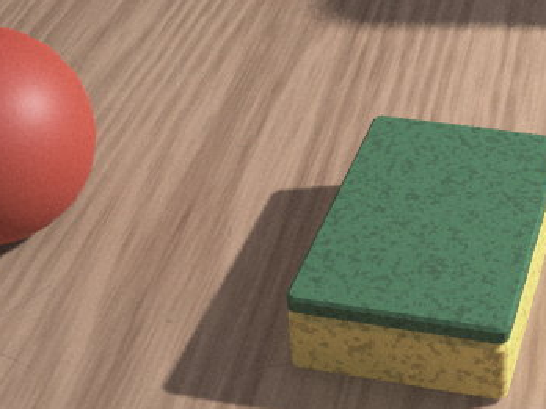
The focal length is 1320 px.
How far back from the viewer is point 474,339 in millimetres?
359

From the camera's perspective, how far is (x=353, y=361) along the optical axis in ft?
1.242

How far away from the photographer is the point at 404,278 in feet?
1.231

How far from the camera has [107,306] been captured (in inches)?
16.54

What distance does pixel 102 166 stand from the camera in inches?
19.04

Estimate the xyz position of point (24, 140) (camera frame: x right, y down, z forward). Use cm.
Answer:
(-7.5, -1.9, 41.1)

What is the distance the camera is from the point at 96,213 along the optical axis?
1.511ft

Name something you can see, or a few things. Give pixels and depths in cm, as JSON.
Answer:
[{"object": "sponge", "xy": [429, 257], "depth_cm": 38.2}]

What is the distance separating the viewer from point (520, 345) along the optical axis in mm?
385

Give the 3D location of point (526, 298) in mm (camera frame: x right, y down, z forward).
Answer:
(75, 28, 384)

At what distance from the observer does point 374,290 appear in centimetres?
37.2
